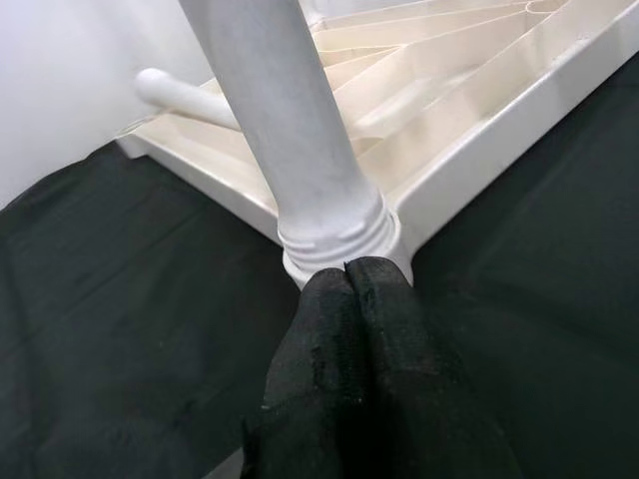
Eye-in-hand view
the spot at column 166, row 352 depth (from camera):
21.1cm
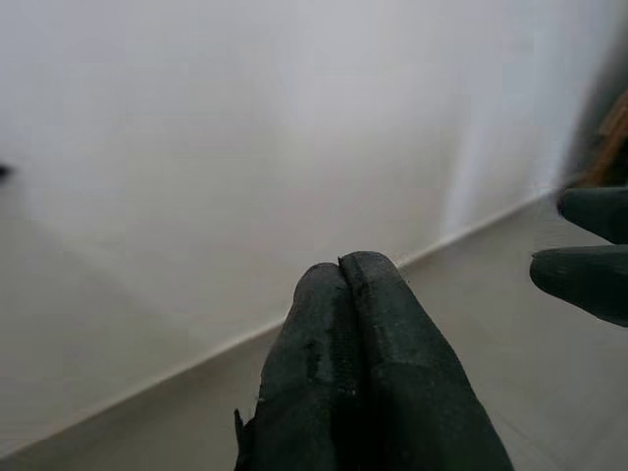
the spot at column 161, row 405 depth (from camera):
87.0cm
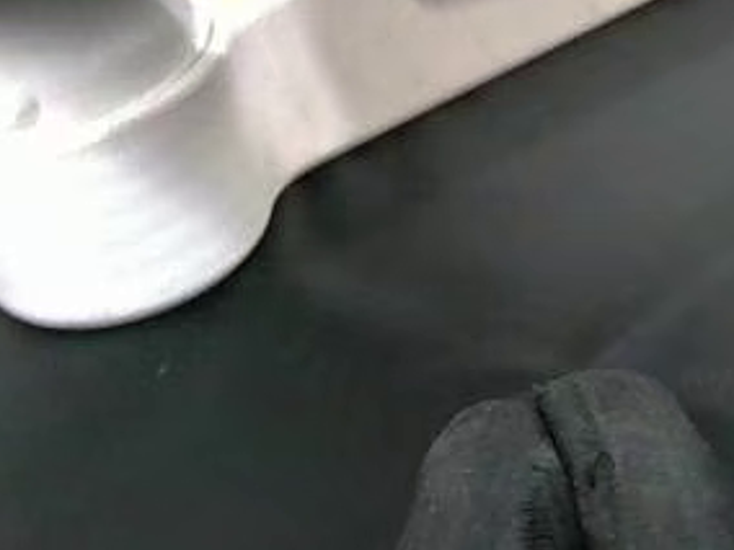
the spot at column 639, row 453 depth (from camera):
7.3cm
